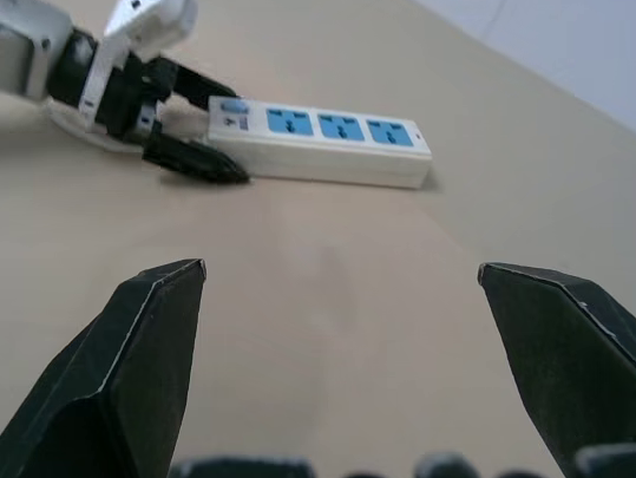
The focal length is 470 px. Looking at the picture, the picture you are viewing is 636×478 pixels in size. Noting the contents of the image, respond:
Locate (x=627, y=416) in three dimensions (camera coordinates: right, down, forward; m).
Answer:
(0.042, 0.024, 0.064)

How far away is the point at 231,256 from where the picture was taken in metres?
0.299

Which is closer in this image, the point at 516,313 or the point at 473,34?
the point at 516,313

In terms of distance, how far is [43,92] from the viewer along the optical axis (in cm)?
29.8

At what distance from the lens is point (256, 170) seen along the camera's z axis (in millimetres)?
358

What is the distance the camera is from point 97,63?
0.954 ft

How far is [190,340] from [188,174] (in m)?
0.264

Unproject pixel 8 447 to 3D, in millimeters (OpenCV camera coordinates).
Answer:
(-37, 25, 54)

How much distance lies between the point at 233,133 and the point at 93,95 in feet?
0.311

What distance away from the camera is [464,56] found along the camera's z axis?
68.7 centimetres

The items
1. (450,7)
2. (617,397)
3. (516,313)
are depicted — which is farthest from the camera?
(450,7)

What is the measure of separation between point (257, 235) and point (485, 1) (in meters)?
0.589

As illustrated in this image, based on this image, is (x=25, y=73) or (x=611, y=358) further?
(x=25, y=73)

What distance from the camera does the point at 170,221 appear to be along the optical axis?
0.306 meters

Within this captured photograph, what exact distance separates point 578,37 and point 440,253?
44.8cm

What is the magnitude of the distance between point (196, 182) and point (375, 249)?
5.51 inches

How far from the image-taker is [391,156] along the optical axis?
37.6cm

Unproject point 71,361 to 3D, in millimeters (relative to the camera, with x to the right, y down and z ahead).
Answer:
(-33, 16, 61)

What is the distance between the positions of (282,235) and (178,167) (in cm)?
8.8

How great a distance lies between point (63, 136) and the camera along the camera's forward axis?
13.22 inches

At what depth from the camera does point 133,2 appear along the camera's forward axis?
0.286m

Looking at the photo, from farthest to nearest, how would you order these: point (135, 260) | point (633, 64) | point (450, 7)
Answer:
point (450, 7), point (633, 64), point (135, 260)

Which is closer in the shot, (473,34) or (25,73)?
(25,73)
